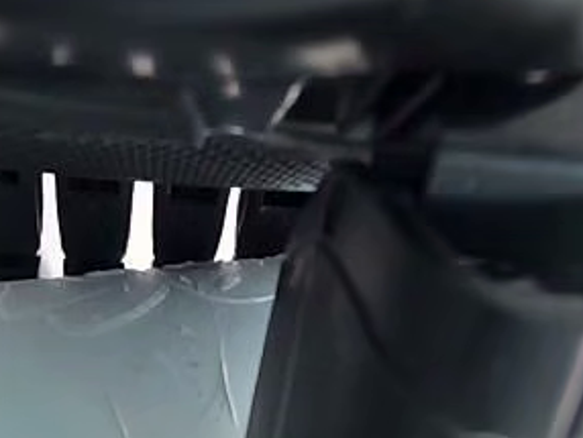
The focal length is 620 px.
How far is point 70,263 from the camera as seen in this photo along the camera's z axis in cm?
13.7

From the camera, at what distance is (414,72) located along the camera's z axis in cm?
6.0

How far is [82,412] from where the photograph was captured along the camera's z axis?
0.094 metres

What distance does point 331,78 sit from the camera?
0.061 metres

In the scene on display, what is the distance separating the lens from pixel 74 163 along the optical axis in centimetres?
9.9

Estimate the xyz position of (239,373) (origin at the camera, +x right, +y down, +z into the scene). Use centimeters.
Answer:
(-0.8, 2.5, 9.9)

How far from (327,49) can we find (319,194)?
0.014 metres

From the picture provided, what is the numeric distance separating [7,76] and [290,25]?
0.026 m

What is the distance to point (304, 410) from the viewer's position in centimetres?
6.1

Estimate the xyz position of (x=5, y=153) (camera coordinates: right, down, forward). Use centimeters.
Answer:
(-4.5, -1.1, 9.4)

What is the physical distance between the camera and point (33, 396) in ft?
0.308

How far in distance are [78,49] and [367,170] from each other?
2.8 centimetres

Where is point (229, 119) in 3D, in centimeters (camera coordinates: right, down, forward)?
(-0.7, -1.0, 6.5)

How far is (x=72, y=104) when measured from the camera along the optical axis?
0.062 meters

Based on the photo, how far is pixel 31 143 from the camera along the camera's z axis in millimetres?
88

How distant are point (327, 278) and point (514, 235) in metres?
0.016

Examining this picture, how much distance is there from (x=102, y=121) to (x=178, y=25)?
0.059 feet
